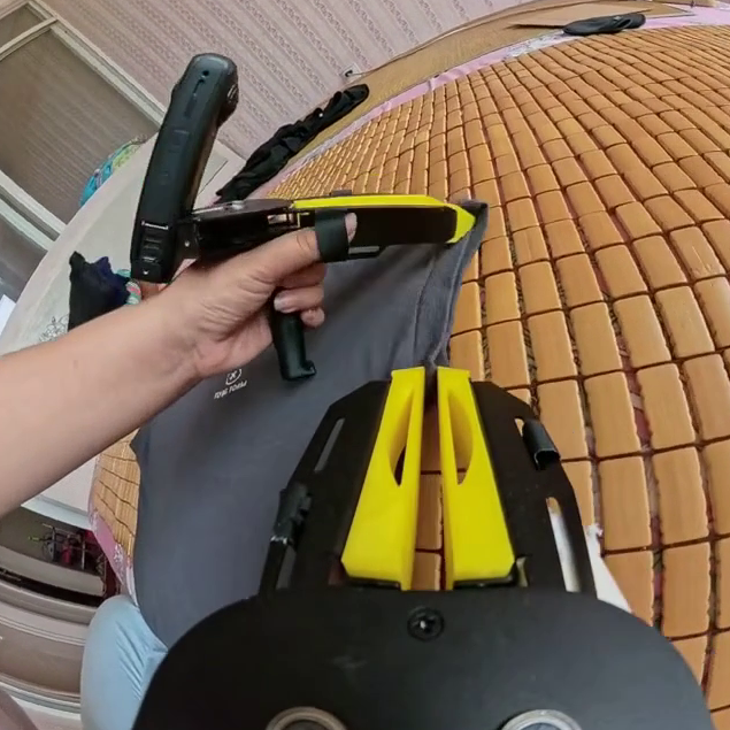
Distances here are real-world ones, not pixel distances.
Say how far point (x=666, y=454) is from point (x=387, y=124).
approx 60.1 cm
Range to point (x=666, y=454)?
The camera is 8.8 cm from point (x=666, y=454).
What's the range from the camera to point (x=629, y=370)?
11.1 cm from the camera.
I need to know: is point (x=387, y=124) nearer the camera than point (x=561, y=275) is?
no
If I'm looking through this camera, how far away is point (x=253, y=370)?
Roughly 30.3 cm from the viewpoint.
